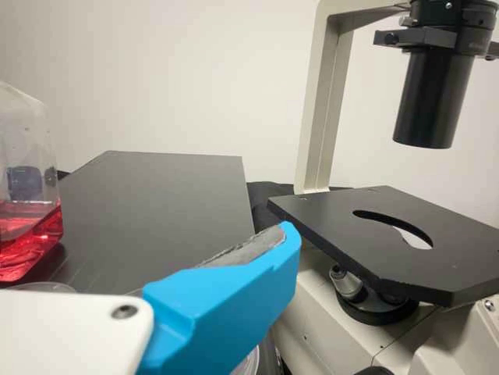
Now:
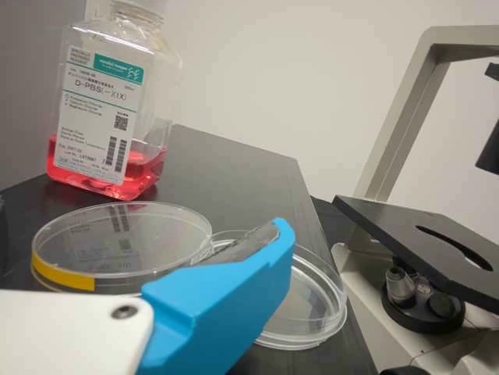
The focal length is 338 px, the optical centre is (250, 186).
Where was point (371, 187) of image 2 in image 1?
[308, 173]
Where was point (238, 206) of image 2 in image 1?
[160, 242]
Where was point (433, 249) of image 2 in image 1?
[368, 239]
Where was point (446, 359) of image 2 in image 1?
[406, 349]
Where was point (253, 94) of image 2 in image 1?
[191, 94]
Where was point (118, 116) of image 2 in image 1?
out of view
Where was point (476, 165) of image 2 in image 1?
[394, 138]
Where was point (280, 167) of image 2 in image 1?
[220, 173]
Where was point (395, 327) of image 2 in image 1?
[353, 325]
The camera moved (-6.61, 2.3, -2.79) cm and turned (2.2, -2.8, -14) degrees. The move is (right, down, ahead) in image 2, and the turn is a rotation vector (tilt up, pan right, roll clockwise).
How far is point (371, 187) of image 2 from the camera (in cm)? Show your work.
Same point in image 1: (308, 173)
Lens distortion: small
Corrected for the turn = (308, 173) rotated by (-2.2, 2.8, 14) degrees = (325, 202)
Parallax in x = 325 - 371 = -46 px
Pixels from centre = 325 - 250 = 75 px
Depth = (focal length * move right - pixels from centre * move ahead) / parallax = (338 * (-6.61) - 75 * (-2.79)) / (-46) = (-2234.18 - (-209.25)) / (-46) = -2024.93 / (-46) = 44.0 cm
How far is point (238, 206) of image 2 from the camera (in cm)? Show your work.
Same point in image 1: (160, 242)
Lens distortion: small
Corrected for the turn = (160, 242) rotated by (-2.2, 2.8, 14) degrees = (165, 233)
Parallax in x = 165 - 238 = -73 px
Pixels from centre = 165 - 250 = -85 px
Depth = (focal length * move right - pixels from centre * move ahead) / parallax = (338 * (-6.61) - (-85) * (-2.79)) / (-73) = (-2234.18 - 237.15) / (-73) = -2471.33 / (-73) = 33.9 cm
